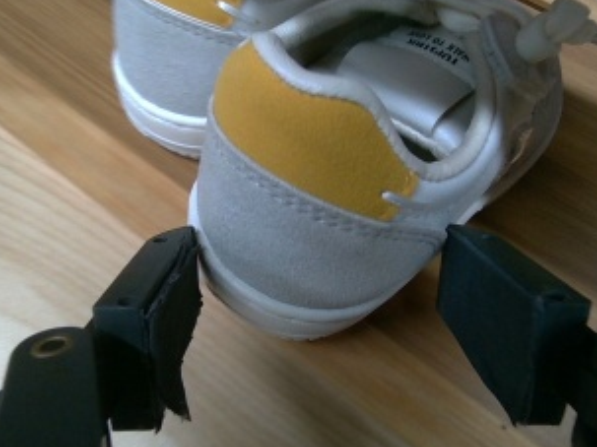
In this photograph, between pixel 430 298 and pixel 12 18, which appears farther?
pixel 12 18

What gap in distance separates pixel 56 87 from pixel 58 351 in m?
0.140

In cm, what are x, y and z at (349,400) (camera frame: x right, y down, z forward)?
(1.5, 5.3, 12.7)

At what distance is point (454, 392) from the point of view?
5.14 inches

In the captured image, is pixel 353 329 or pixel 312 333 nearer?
pixel 312 333

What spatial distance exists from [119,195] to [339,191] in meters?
0.099

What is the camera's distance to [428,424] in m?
0.126

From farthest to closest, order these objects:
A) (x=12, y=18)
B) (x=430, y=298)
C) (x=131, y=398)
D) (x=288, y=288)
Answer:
(x=12, y=18), (x=430, y=298), (x=288, y=288), (x=131, y=398)

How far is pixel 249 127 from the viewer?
0.075m

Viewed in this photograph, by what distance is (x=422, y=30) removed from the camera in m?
0.100

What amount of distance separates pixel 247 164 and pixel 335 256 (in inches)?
0.98

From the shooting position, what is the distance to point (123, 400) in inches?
2.69

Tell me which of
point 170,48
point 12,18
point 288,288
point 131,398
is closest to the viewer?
point 131,398

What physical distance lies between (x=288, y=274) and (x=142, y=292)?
0.099 ft

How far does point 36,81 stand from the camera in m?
0.165

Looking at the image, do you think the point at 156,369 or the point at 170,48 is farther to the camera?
the point at 170,48

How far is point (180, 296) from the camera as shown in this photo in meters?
0.081

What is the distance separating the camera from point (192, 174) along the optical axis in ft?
0.504

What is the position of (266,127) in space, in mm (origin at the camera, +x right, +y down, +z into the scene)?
(-5, -17, 74)

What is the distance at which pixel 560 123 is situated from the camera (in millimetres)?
185

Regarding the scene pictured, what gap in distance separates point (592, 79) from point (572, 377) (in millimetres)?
182

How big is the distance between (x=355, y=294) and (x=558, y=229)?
0.110m

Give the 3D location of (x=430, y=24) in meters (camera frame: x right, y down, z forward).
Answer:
(0.030, -0.046, 0.099)
